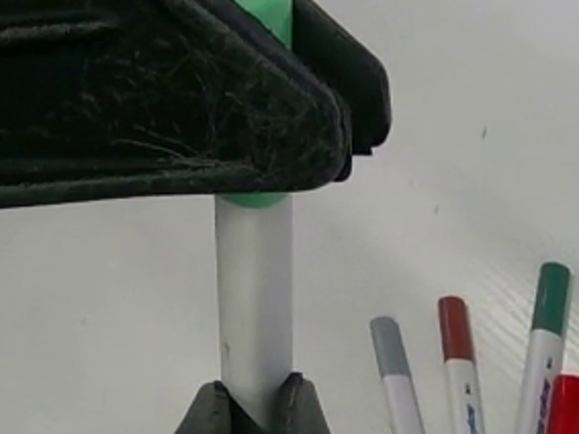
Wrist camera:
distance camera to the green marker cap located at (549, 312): 330 mm
